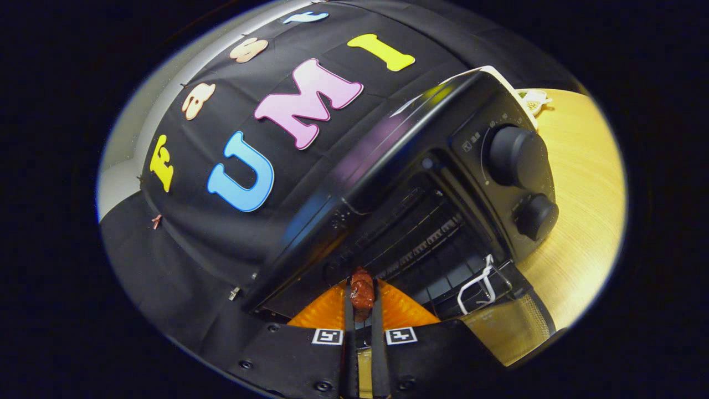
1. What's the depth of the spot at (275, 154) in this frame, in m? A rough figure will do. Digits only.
0.60
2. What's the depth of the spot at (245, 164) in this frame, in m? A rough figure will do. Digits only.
0.60
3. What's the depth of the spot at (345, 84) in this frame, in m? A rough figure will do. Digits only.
0.51
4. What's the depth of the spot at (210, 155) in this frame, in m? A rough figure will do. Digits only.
0.57
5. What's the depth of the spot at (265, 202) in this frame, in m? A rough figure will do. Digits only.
0.65
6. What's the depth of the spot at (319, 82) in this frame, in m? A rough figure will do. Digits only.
0.50
